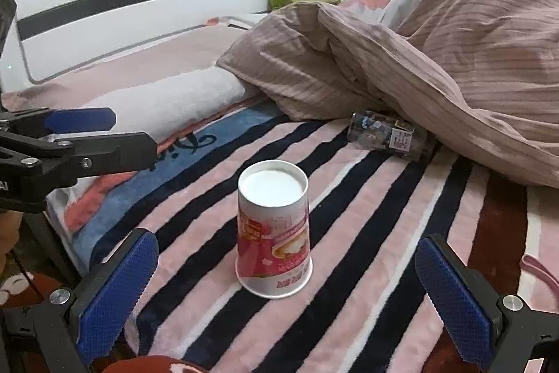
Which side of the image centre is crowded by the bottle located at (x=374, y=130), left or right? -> right
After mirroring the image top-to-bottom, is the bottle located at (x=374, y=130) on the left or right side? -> right
